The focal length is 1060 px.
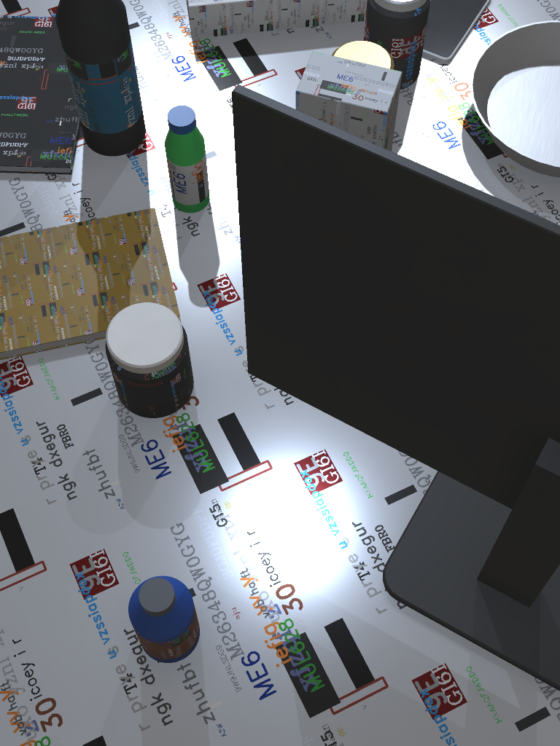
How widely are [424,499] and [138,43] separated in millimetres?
718

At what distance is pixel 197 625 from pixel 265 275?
0.346m

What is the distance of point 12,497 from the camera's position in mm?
1069

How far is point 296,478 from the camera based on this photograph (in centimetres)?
107.8

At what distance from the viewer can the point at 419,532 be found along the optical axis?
1.039 m

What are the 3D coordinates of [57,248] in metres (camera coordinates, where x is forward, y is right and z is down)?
(1.199, -0.252, -0.141)

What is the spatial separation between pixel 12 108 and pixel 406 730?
859mm

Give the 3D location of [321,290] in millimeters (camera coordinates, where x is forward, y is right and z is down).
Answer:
(799, 32, -62)

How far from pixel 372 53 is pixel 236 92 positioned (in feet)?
1.955

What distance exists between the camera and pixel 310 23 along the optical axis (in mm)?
1384

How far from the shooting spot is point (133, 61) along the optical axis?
3.916 ft

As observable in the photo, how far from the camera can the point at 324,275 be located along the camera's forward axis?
78.0 cm

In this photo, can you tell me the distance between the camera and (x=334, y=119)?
1152 millimetres

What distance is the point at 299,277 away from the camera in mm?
801

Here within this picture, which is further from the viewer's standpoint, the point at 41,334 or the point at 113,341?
the point at 41,334

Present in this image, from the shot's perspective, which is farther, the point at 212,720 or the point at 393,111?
the point at 393,111

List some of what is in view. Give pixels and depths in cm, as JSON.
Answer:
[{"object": "bottle", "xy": [187, 161], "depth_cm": 116.2}]

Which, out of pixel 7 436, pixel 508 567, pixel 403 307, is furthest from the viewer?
pixel 7 436
